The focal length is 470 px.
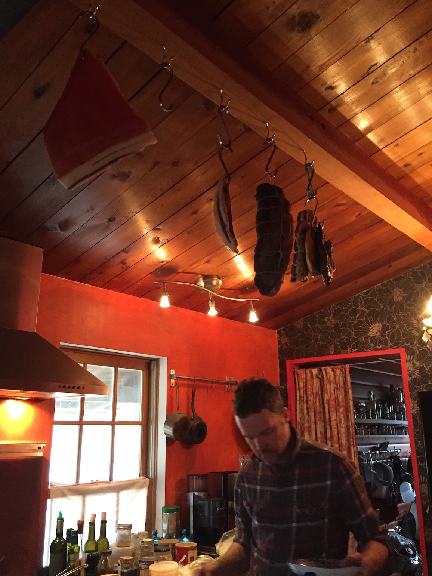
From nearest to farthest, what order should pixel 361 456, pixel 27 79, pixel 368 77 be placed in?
pixel 27 79
pixel 368 77
pixel 361 456

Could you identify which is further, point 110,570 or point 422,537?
point 422,537

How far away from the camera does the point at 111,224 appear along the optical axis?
2757 mm

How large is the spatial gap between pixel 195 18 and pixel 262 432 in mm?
1498

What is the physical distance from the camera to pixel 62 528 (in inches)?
106

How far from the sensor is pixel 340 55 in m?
2.09

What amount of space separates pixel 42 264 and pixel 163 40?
1.82 metres

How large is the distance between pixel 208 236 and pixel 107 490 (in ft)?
6.11

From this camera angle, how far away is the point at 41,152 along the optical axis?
216 centimetres

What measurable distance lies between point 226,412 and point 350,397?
1236mm

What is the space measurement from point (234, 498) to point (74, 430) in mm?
1724

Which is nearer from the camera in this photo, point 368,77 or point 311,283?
point 368,77

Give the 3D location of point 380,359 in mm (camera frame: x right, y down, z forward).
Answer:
(1641, 715, 4715)

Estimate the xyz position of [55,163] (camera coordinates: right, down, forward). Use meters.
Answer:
(-0.43, -0.33, 1.26)

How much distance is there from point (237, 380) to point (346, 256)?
4.88ft

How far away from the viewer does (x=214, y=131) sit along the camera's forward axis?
2.31m

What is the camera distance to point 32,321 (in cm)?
279

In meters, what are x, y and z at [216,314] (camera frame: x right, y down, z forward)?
(0.00, 0.22, 3.84)

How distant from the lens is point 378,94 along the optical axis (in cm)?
232

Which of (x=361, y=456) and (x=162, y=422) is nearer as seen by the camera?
(x=162, y=422)

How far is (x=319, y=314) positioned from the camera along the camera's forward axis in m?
4.79

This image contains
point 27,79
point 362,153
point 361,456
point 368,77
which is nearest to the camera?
point 27,79

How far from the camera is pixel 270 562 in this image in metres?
1.61
